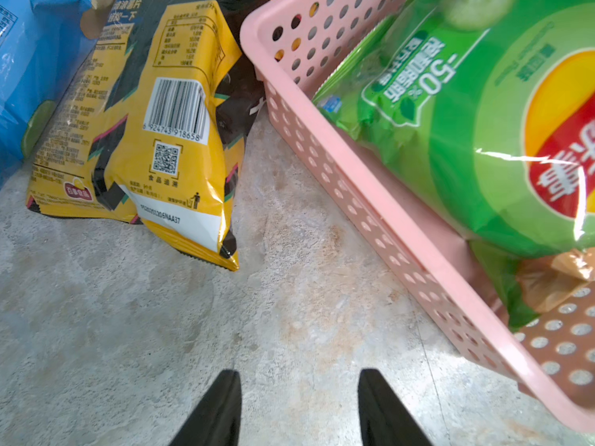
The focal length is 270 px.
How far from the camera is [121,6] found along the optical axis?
17.5cm

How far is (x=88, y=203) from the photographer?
0.169m

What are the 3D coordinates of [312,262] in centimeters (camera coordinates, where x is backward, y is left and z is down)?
(-20.5, -1.2, 2.9)

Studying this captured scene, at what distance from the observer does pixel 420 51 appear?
0.161 metres

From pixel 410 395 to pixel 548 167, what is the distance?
160mm

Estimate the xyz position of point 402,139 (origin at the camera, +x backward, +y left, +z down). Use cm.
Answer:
(-16.6, -6.5, -4.8)

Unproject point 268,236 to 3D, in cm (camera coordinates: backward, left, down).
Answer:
(-20.8, 2.2, 1.0)

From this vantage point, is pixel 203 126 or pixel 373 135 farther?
pixel 373 135

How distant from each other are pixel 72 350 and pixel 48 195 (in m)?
0.101

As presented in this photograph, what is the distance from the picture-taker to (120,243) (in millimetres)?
202

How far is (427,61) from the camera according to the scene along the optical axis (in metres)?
0.159

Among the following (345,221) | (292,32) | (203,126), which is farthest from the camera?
(345,221)

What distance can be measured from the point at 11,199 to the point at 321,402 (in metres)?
0.273

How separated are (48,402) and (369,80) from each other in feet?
0.954

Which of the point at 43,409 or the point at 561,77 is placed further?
the point at 43,409

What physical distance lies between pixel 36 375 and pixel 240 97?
225mm

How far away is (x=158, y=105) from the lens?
0.142 metres

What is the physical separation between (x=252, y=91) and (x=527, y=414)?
0.294 m

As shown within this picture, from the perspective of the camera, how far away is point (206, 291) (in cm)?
19.7

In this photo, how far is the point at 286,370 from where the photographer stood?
18.7cm

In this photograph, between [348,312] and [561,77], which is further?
[348,312]

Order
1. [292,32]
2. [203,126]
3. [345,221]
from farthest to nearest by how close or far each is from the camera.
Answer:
[345,221]
[292,32]
[203,126]

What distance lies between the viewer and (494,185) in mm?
151
